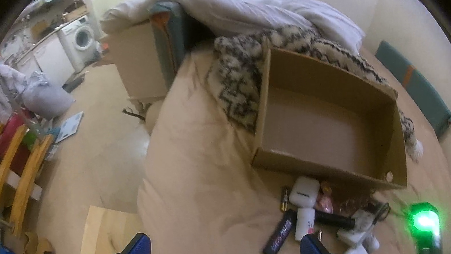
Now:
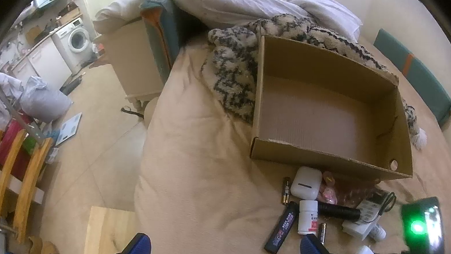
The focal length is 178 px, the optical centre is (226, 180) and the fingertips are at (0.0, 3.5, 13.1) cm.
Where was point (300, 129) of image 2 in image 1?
[301, 140]
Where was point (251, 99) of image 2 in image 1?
[254, 109]
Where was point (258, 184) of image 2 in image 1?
[258, 191]
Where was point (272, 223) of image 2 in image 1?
[271, 228]
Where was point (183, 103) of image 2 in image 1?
[187, 109]
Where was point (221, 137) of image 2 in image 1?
[224, 144]
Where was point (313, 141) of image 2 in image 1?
[313, 152]
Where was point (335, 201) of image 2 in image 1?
[331, 210]
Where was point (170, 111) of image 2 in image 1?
[175, 116]
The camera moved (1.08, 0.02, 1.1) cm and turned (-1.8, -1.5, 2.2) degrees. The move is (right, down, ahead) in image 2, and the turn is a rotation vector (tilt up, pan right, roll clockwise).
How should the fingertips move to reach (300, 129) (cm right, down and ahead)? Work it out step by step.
In image 1: (301, 140)
Lens distortion: small
Without the rotation = (301, 140) rotated by (1.8, 1.5, -2.2) degrees = (305, 131)
Shift in x = 305 − 300 = 5 px, too small to triangulate
Depth by eye ≈ 30.0 cm
Right of the camera ≈ 13.8 cm
Down from the camera ≈ -9.4 cm
From the fingertips = (right, down, depth) − fingertips = (13.8, -9.4, 30.0) − (0.0, 3.5, 13.1) = (13.8, -12.9, 16.9) cm
Between the fingers? no
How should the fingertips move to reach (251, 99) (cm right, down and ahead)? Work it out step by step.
In image 1: (254, 109)
Lens distortion: small
Without the rotation = (254, 109) rotated by (1.8, 1.5, -2.2) degrees = (256, 101)
Shift in x = 256 − 251 = 5 px, too small to triangulate
Depth by eye ≈ 29.3 cm
Right of the camera ≈ 4.5 cm
Down from the camera ≈ -14.3 cm
From the fingertips = (right, down, depth) − fingertips = (4.5, -14.3, 29.3) − (0.0, 3.5, 13.1) = (4.5, -17.8, 16.2) cm
Between the fingers? no
